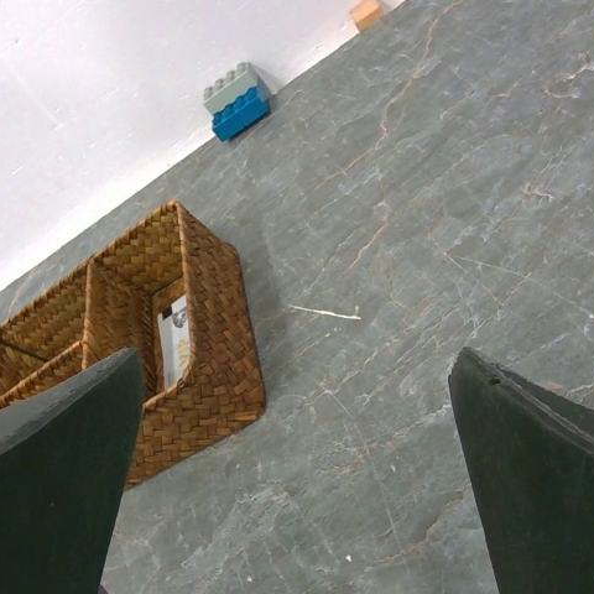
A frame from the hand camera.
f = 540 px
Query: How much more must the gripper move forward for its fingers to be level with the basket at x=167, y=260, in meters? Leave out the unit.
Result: 0.268
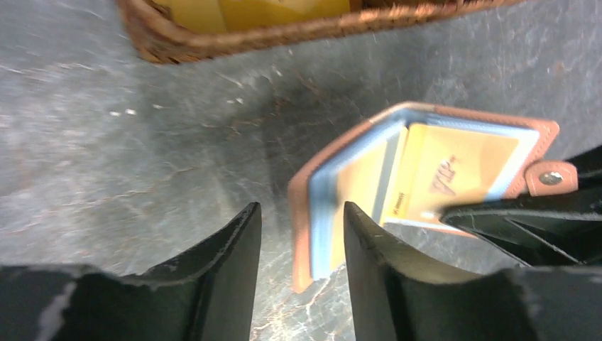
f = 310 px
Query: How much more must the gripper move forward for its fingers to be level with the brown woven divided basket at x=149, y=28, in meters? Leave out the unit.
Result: 0.014
